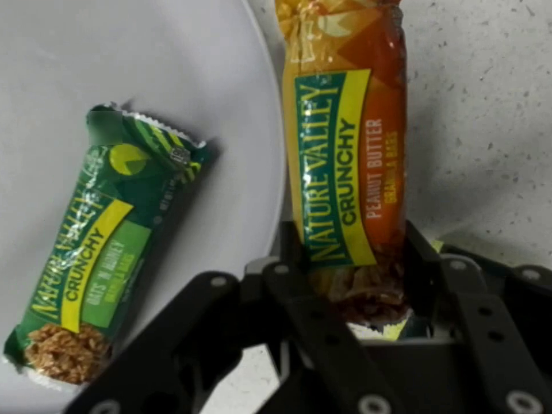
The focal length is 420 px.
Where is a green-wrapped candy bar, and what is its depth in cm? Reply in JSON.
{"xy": [144, 160], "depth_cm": 17.4}
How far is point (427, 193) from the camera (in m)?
0.210
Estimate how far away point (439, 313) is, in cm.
11.5
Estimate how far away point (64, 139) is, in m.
0.189
